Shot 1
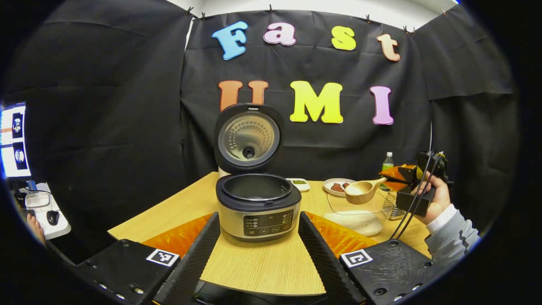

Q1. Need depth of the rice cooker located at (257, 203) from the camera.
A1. 384 mm

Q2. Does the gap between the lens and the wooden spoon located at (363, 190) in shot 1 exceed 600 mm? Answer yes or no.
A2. No

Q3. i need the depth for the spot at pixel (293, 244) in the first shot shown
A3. 395 mm

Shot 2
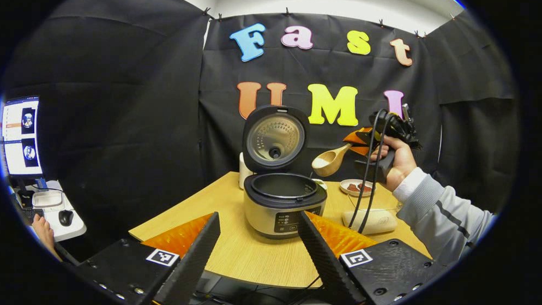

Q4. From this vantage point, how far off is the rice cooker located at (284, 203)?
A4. 394 mm

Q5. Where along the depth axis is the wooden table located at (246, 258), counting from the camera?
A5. 337 mm

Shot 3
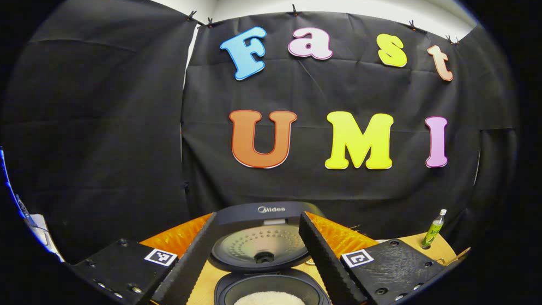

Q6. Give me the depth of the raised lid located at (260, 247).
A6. 258 mm

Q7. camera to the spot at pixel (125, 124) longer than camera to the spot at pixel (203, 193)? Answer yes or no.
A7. No

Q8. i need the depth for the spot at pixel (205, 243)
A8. 109 mm

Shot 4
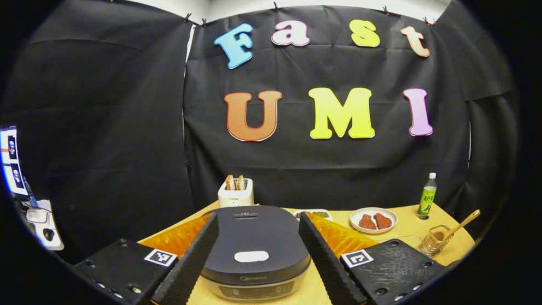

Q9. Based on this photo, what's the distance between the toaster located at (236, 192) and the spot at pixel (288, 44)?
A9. 919 mm

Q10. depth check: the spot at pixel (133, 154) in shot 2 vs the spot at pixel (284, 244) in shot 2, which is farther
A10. The spot at pixel (133, 154) in shot 2

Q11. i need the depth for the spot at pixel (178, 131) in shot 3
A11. 791 mm

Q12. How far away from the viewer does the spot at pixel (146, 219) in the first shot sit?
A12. 404 mm

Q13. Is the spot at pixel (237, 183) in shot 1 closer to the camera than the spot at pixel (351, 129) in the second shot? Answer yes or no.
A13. Yes

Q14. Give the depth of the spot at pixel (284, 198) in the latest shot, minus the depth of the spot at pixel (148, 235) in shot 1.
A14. 564 mm

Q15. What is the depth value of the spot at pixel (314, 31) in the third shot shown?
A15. 693 mm

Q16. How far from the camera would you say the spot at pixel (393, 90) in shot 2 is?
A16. 916 mm

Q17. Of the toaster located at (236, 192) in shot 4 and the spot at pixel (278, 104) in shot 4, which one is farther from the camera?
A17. The spot at pixel (278, 104) in shot 4

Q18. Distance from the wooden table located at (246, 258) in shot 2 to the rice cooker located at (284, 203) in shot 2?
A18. 182 mm

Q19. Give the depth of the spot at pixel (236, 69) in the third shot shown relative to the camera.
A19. 792 mm

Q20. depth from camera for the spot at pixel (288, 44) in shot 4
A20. 814 mm

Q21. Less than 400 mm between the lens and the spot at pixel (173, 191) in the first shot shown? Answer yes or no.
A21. No

